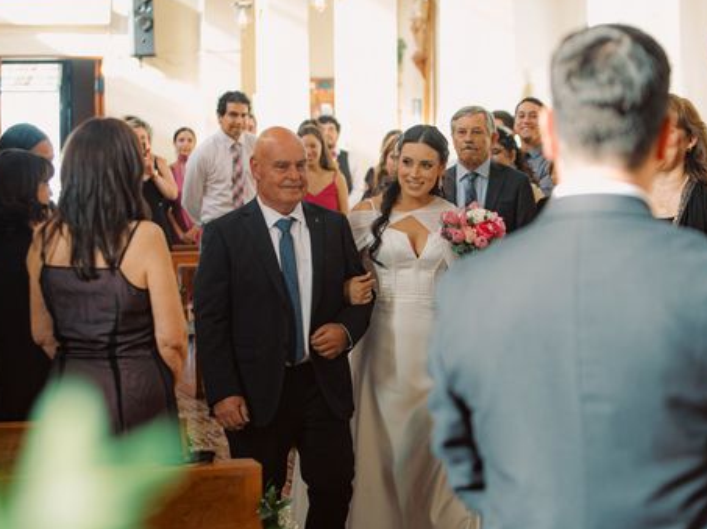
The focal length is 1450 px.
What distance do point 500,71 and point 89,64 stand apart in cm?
1481

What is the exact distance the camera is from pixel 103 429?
4128 mm

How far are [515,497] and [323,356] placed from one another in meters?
2.93

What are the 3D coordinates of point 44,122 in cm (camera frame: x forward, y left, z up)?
(2427, 516, 237)

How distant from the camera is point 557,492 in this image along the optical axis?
6.66ft

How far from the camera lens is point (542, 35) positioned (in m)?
18.1

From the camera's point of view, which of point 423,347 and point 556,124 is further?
point 423,347

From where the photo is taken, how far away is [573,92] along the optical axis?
2.03m

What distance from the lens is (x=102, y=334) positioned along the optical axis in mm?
4064

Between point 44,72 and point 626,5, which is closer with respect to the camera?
point 626,5

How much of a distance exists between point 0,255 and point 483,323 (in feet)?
10.3

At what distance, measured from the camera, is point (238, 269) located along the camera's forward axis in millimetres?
4953

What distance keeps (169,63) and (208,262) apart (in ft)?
60.2

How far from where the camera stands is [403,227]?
5.33 meters

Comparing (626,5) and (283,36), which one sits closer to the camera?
(626,5)

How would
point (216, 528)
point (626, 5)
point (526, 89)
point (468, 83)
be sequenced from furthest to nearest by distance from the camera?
point (526, 89), point (468, 83), point (626, 5), point (216, 528)

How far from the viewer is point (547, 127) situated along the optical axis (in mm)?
2118

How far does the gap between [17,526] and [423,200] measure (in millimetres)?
2421

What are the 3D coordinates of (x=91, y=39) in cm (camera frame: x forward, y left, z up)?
(2278, 411, 353)

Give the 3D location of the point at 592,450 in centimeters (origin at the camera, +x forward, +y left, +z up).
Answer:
(201, -33, -26)

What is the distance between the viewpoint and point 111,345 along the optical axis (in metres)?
4.08

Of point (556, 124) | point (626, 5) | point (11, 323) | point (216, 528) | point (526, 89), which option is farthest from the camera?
point (526, 89)

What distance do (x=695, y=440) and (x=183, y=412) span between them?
7.83 m
